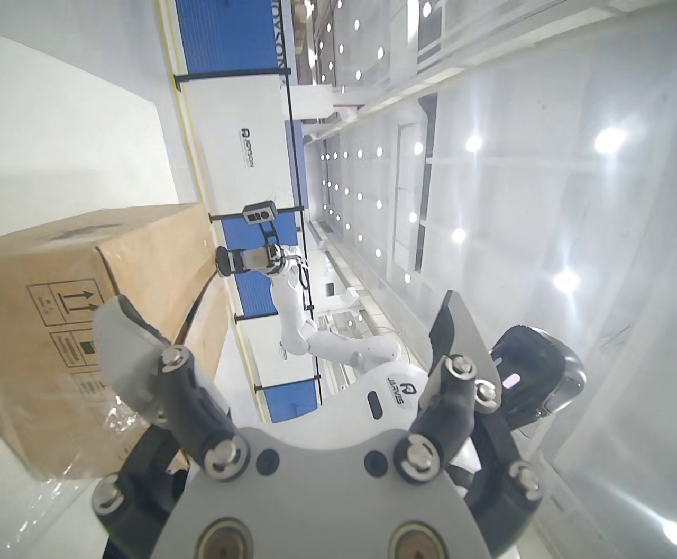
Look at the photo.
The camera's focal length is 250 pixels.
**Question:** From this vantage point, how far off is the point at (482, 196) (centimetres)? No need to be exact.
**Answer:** 433 cm

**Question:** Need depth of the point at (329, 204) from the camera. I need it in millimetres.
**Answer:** 7691 mm

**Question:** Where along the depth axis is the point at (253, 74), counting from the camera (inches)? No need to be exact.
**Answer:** 99 in

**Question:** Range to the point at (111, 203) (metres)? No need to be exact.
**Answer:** 0.42 m

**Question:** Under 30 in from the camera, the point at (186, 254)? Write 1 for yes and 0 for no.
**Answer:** 1

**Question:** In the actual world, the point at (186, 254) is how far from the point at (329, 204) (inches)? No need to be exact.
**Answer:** 305 in

